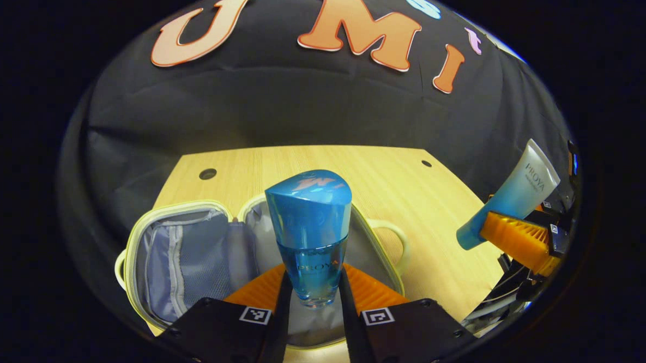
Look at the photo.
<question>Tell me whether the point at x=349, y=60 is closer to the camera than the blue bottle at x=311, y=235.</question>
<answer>no</answer>
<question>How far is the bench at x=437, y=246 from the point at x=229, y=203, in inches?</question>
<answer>17.6 in</answer>
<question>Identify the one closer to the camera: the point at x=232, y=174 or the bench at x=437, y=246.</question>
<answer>the bench at x=437, y=246</answer>
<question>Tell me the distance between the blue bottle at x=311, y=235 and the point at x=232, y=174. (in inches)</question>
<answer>15.8 in</answer>
